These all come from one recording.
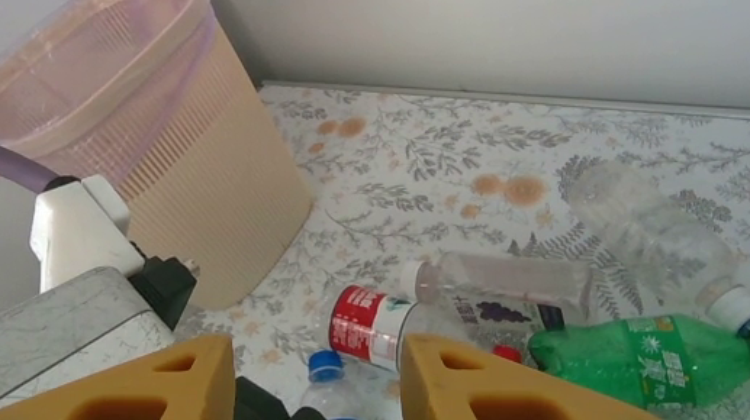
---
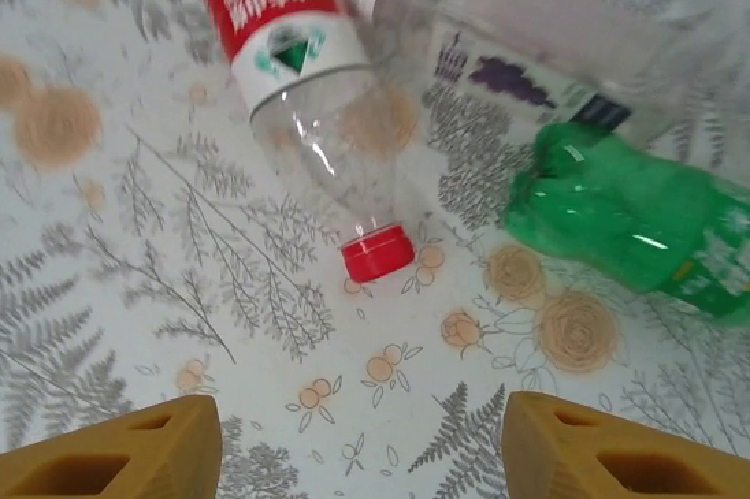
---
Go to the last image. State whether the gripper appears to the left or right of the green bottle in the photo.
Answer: left
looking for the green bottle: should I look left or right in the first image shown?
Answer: right
